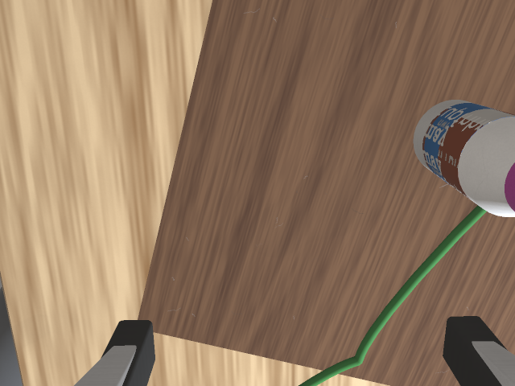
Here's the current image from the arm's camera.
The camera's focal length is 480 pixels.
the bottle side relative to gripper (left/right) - right
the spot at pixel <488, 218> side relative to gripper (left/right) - right
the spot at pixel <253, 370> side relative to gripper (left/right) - left
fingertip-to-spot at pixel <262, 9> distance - 18 centimeters
